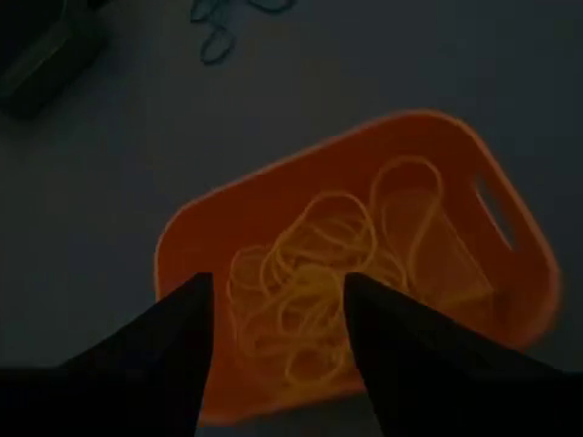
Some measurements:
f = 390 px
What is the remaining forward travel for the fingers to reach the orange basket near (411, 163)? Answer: about 9 cm
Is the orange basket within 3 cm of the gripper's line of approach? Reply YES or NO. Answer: NO
